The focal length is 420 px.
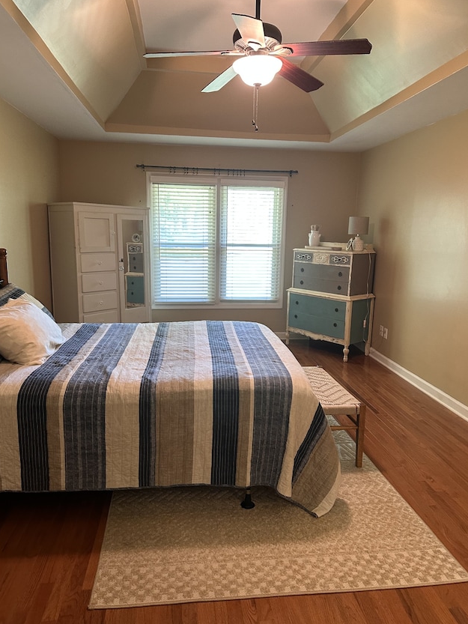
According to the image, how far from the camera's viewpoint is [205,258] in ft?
17.6

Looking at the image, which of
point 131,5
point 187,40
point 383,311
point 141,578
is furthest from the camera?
point 383,311

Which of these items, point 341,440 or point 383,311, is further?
point 383,311

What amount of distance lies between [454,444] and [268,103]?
3.65 meters

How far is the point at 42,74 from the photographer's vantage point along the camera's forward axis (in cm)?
275

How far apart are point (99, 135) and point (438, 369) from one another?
166 inches

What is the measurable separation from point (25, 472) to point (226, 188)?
13.4 feet

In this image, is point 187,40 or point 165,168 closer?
point 187,40

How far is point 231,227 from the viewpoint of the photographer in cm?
533

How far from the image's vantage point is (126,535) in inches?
79.0

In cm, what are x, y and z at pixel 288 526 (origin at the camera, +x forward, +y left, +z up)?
(209, -27, -107)

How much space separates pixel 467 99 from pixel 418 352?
7.21 feet

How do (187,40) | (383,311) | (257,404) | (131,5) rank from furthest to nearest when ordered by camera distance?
1. (383,311)
2. (187,40)
3. (131,5)
4. (257,404)

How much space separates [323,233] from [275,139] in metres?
1.43

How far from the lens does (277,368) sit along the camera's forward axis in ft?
7.46

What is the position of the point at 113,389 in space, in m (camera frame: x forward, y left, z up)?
(2.03, 0.59, -0.38)

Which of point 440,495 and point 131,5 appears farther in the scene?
point 131,5

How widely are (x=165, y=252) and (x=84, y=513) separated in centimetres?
361

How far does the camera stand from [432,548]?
1.95m

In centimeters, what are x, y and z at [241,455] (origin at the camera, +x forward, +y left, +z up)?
(209, -4, -72)

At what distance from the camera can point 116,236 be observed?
457 cm

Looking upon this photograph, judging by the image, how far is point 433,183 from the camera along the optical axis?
3.80 m

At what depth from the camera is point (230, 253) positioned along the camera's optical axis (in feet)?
17.7
